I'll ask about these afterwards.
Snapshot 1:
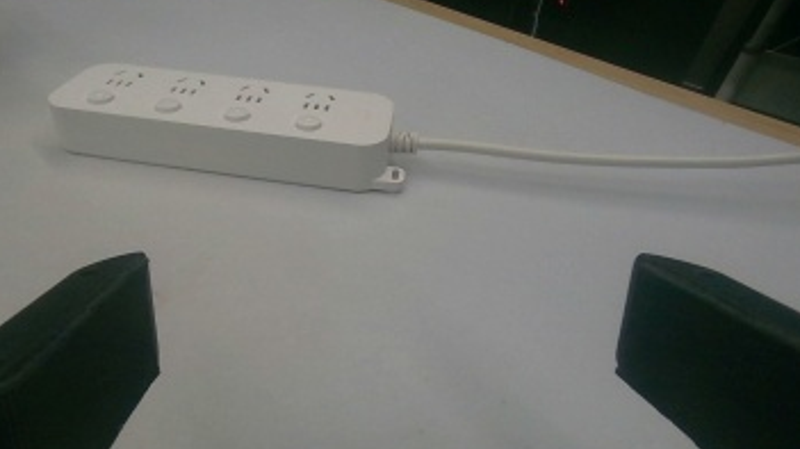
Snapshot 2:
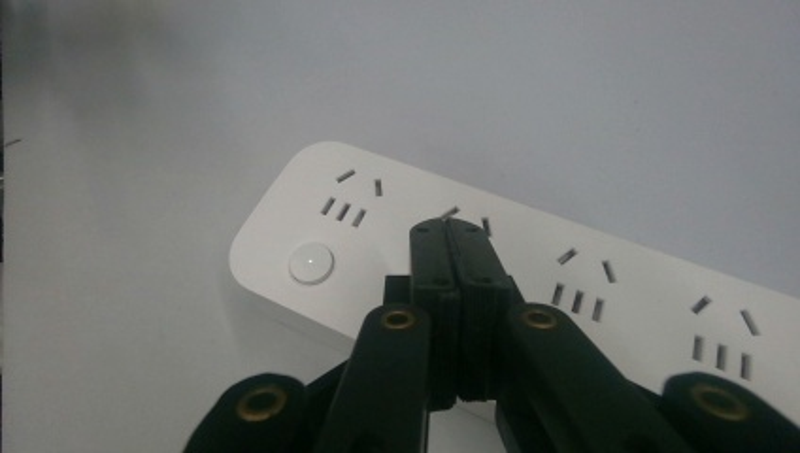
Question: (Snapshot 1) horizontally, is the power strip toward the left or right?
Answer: left

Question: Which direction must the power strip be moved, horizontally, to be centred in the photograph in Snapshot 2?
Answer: left

